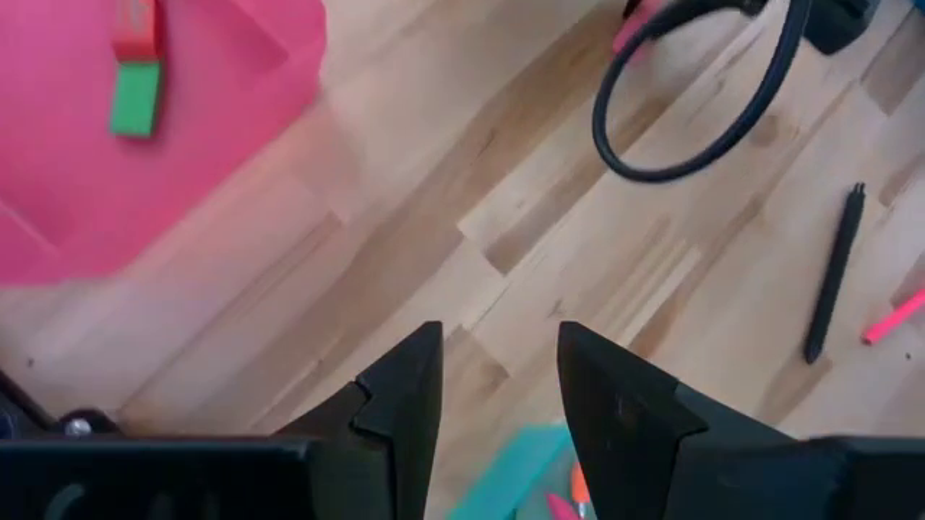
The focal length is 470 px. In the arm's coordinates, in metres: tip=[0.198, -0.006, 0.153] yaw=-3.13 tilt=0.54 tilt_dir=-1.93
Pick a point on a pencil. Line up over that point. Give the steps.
Pencil: pixel (846, 233)
Spot straight below the gripper: (424, 339)
Offset right in the picture: about 0.310 m
Offset up in the picture: about 0.073 m
Picture right, in the arm's axes = (cos(yaw), sin(yaw)) = (cos(-3.13), sin(-3.13)) = (-1.000, -0.012)
Picture up, in the arm's axes = (-sin(yaw), cos(yaw)) = (0.012, -1.000)
Move = offset right * picture right + offset up * picture up = 0.310 * (-1.000, -0.012) + 0.073 * (0.012, -1.000) = (-0.309, -0.077) m
Target = tip + move = (0.198, -0.006) + (-0.309, -0.077) = (-0.111, -0.083) m
Distance to move = sqrt((-0.309)^2 + (-0.077)^2) = 0.318 m
Lined up before moving (within 0.02 m)? 0.318 >= 0.02, so no
